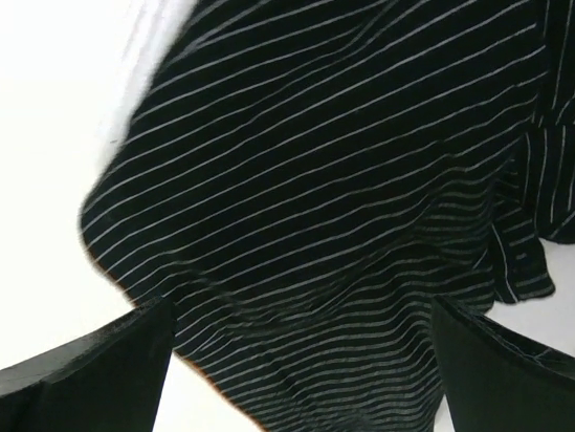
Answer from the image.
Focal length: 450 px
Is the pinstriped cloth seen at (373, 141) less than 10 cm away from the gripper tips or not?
yes

